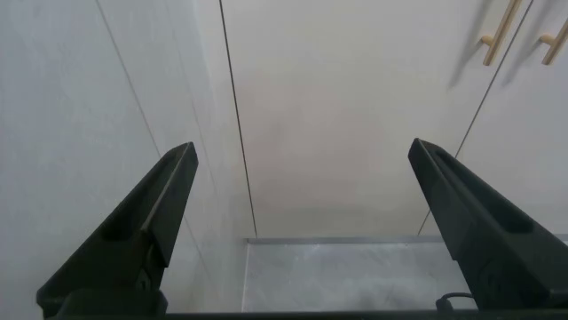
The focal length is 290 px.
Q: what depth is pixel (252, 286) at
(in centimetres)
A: ~76.0 centimetres
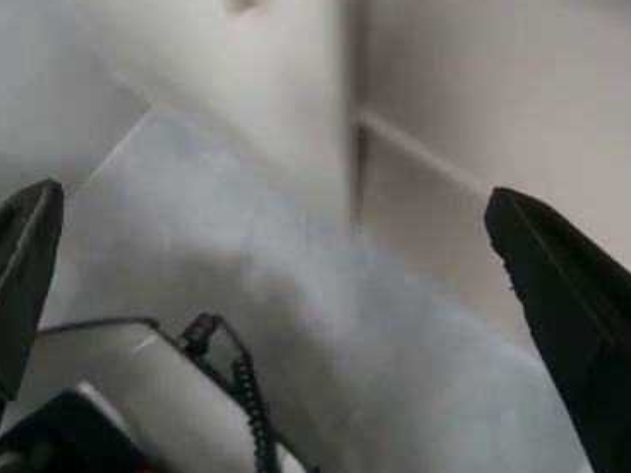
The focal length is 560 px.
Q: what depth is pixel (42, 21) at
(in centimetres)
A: ~65.9 centimetres
